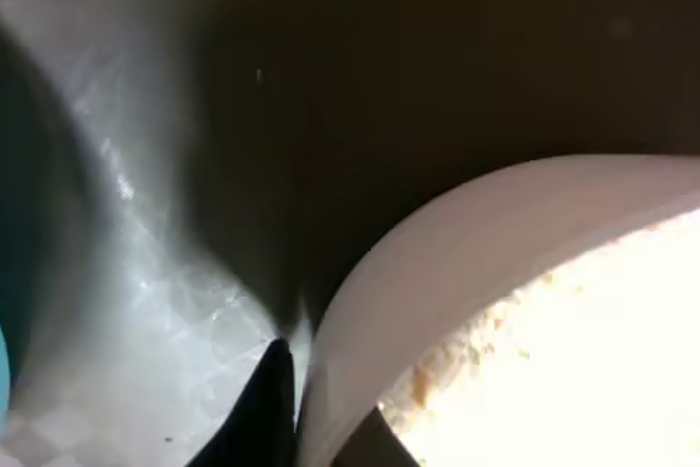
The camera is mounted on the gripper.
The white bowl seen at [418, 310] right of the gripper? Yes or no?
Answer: yes
